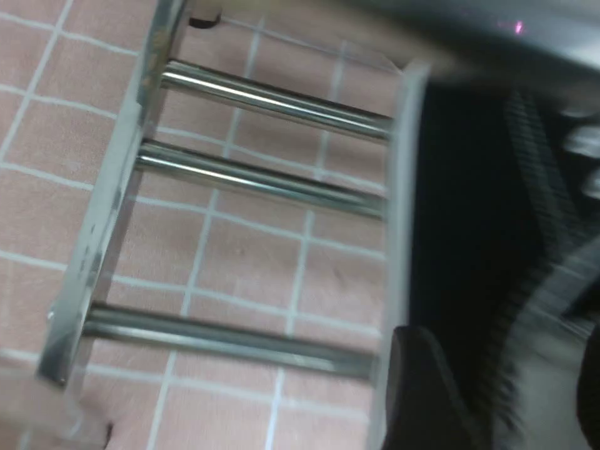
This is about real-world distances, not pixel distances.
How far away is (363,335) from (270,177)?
9.3 cm

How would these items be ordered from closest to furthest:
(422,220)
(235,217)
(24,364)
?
(422,220) < (24,364) < (235,217)

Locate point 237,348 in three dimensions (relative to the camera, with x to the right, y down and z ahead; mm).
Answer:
(-28, 56, 256)

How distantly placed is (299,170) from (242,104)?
0.05m

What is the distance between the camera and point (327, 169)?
0.31 metres

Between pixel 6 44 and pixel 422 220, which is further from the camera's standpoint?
pixel 6 44

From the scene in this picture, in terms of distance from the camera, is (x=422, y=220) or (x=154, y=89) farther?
(x=154, y=89)

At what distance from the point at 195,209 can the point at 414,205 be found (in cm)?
13.2

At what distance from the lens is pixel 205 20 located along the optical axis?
1.053 feet

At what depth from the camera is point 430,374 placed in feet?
0.32

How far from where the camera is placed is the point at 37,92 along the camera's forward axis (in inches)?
11.17

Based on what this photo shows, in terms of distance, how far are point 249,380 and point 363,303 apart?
0.227 ft

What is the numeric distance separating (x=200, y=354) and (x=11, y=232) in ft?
0.33

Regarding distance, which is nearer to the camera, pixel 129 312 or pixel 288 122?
pixel 129 312

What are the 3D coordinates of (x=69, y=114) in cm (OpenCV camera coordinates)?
(-11.6, -5.5, 28.3)

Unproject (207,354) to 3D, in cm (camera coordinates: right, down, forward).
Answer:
(-4.2, 5.9, 25.4)

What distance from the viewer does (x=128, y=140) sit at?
283 millimetres

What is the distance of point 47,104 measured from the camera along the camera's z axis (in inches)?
11.12

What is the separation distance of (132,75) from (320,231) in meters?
0.13

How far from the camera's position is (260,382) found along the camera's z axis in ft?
0.85

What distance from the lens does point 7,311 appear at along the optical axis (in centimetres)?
24.1

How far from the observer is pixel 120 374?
0.24 meters

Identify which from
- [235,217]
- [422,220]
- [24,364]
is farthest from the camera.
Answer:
[235,217]
